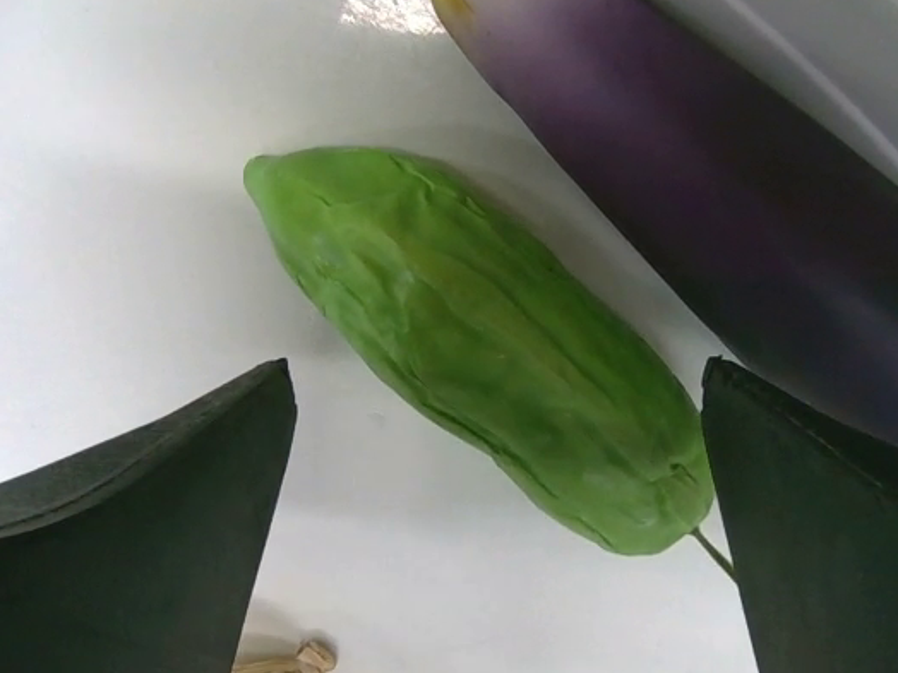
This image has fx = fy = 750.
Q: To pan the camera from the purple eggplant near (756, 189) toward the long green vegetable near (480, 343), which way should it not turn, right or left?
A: Right.
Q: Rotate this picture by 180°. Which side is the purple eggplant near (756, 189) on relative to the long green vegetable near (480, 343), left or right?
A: Left.
